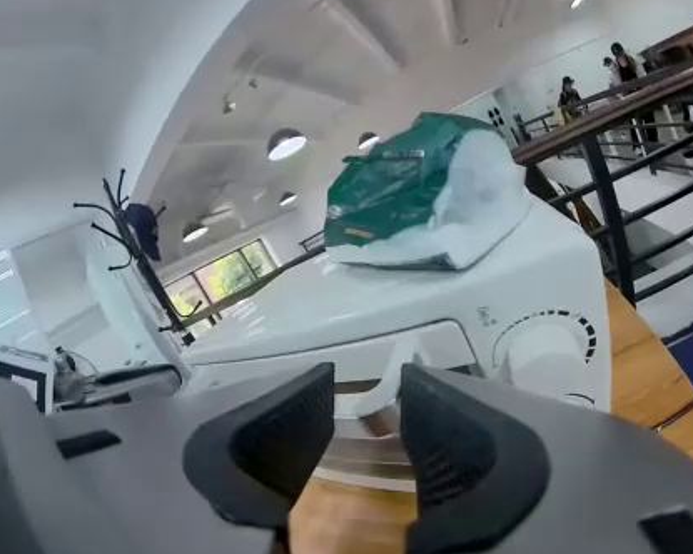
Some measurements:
Prompt: How far does the point at <313, 45> lie from the point of view of this shot?
[A] 193.7 centimeters
[B] 287.5 centimeters
Response: [B] 287.5 centimeters

Prompt: Estimate depth: the point at <506, 271>.
[A] 17.4 centimeters
[B] 9.5 centimeters
Response: [B] 9.5 centimeters

Prompt: Does the point at <212, 82> fall at a range of less than 180 centimeters from the camera?
[A] No
[B] Yes
Response: [B] Yes

Prompt: How far off is the point at <551, 237> from whoever took this picture?
[A] 5.5 centimeters
[B] 8.8 centimeters
Response: [B] 8.8 centimeters

Prompt: What distance is the point at <485, 194> from the camera at?
[A] 10.2 centimeters
[B] 22.1 centimeters
Response: [A] 10.2 centimeters

Prompt: Looking at this photo, what's the depth of the point at <443, 227>?
[A] 19.1 centimeters
[B] 10.0 centimeters
[C] 5.2 centimeters
[D] 2.7 centimeters
Response: [B] 10.0 centimeters

Prompt: Estimate depth: the point at <578, 346>.
[A] 4.2 centimeters
[B] 40.6 centimeters
[C] 8.9 centimeters
[D] 19.1 centimeters
Response: [C] 8.9 centimeters

